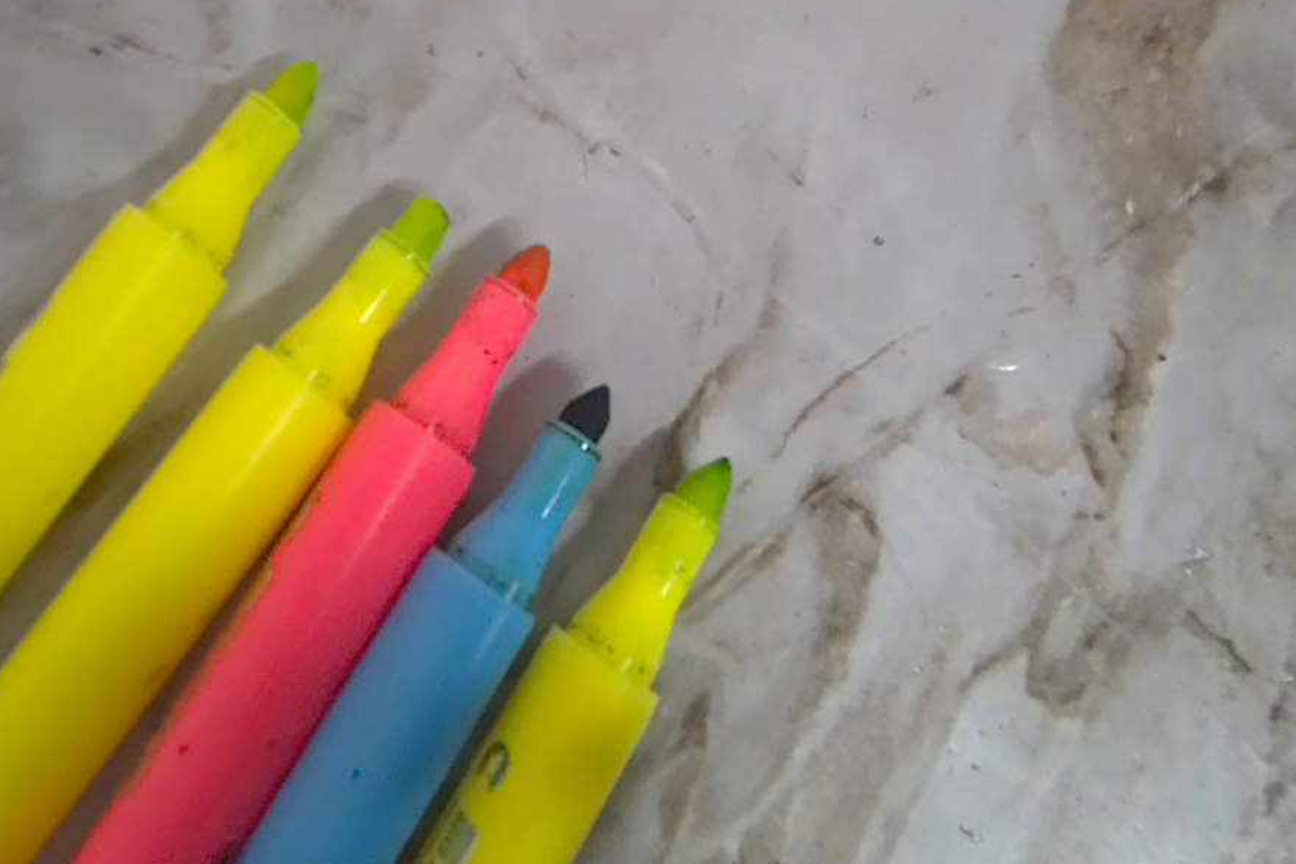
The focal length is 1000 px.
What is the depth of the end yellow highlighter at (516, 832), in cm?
10.4
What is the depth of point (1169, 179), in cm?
13.9
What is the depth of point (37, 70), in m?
0.131
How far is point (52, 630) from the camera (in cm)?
10.9
